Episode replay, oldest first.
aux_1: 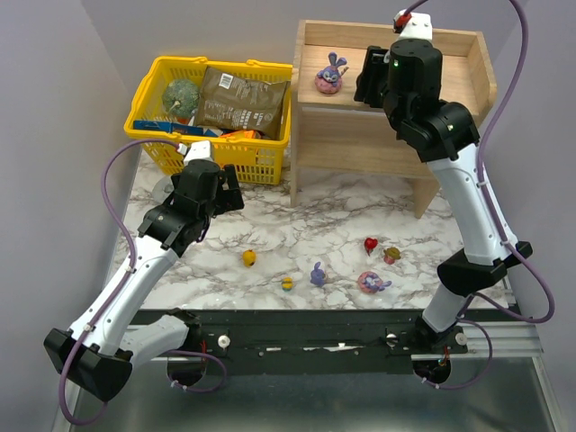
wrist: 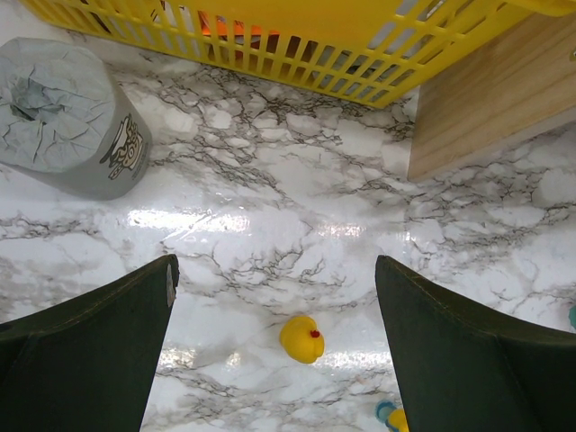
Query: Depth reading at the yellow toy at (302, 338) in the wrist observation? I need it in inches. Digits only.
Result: 13
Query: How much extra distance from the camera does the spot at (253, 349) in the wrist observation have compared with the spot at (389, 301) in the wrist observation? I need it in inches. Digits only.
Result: 9
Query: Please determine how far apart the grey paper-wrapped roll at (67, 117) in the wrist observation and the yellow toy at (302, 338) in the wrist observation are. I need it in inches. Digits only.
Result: 10
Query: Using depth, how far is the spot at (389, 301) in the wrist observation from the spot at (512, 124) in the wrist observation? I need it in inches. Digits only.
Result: 8
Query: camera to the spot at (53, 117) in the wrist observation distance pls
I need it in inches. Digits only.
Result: 10
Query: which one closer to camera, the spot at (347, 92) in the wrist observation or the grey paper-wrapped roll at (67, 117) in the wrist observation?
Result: grey paper-wrapped roll at (67, 117) in the wrist observation
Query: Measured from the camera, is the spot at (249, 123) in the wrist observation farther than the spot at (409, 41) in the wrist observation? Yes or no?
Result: Yes.
